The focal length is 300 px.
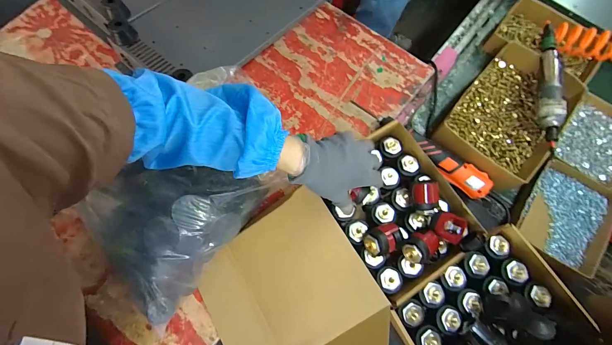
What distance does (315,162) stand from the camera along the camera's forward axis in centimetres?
35.8

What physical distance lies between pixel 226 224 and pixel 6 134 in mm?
266

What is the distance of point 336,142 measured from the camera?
1.300 feet

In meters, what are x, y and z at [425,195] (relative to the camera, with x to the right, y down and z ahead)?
(0.191, 0.036, 0.480)

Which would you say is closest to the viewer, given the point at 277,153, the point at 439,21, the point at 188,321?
the point at 277,153

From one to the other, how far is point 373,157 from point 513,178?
0.955 feet

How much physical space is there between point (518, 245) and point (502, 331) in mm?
135

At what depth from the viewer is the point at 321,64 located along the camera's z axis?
2.157 feet

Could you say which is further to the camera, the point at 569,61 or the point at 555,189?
the point at 569,61

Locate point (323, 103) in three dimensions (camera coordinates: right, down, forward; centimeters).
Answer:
(3.6, -14.4, 62.6)

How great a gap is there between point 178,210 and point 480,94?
24.34 inches

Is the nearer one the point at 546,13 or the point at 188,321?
the point at 188,321

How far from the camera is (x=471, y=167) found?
54.8 centimetres

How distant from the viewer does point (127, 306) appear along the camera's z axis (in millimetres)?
496

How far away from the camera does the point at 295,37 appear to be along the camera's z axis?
0.685 meters

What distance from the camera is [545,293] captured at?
0.465 metres

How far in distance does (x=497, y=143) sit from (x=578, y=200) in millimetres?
172

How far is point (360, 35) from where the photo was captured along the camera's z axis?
686mm

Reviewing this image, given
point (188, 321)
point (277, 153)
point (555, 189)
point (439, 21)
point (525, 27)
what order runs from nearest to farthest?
1. point (277, 153)
2. point (188, 321)
3. point (555, 189)
4. point (525, 27)
5. point (439, 21)

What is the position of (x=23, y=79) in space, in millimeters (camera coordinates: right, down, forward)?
(-194, -64, 206)

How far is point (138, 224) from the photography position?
0.400 metres

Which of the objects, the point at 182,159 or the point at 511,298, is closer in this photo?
the point at 182,159

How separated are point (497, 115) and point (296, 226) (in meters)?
0.475
